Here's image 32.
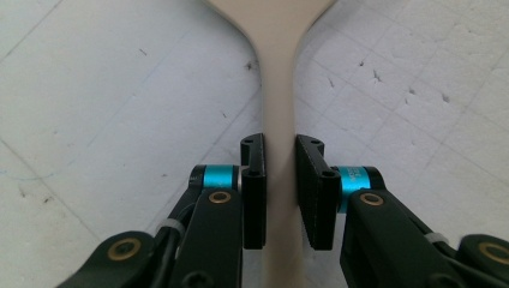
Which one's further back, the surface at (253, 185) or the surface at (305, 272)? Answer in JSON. {"value": "surface at (305, 272)"}
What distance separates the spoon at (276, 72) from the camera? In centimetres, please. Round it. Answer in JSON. {"value_cm": 10}
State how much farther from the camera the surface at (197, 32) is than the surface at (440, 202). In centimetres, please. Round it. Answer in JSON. {"value_cm": 3}
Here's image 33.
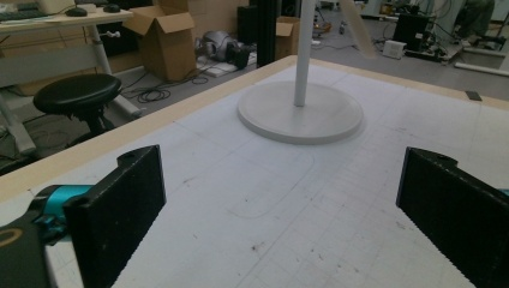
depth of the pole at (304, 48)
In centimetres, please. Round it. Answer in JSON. {"value_cm": 39}
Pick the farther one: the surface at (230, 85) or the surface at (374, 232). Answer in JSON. {"value": "surface at (230, 85)"}
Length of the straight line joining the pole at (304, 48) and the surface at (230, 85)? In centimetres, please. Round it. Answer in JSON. {"value_cm": 23}
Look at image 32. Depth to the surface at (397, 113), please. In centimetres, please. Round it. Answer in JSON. {"value_cm": 12}
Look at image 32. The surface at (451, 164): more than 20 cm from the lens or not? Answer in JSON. {"value": false}
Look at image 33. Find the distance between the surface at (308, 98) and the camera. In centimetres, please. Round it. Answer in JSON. {"value_cm": 48}
